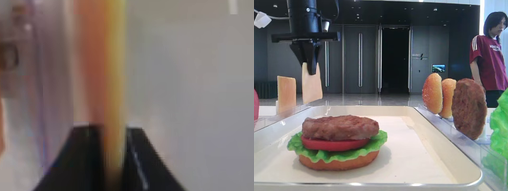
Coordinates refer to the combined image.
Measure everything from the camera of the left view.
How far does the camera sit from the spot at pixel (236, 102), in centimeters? About 22.1 centimeters
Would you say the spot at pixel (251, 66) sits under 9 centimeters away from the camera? Nope
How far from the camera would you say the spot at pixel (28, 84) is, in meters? About 0.210 meters
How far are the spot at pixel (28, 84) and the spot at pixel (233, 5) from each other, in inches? About 3.9 inches
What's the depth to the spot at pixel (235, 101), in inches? About 8.7 inches
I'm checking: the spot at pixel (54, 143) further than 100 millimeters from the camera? Yep
